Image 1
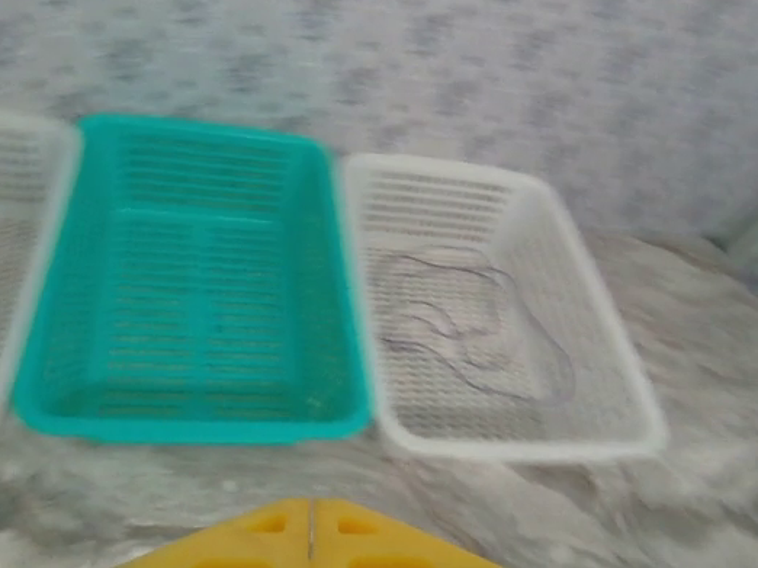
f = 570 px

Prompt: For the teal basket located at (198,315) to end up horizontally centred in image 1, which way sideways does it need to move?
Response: right

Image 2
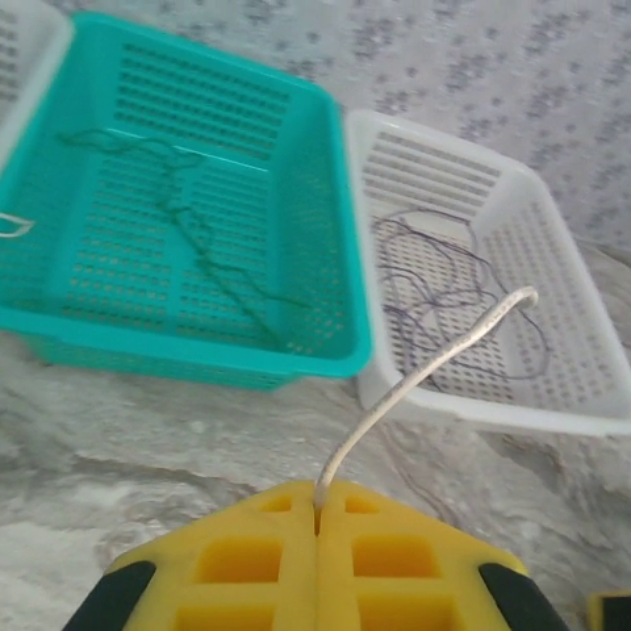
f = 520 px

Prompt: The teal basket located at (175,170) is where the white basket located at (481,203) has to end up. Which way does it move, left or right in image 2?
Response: left

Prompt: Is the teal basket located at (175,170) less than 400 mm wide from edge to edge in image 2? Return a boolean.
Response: true

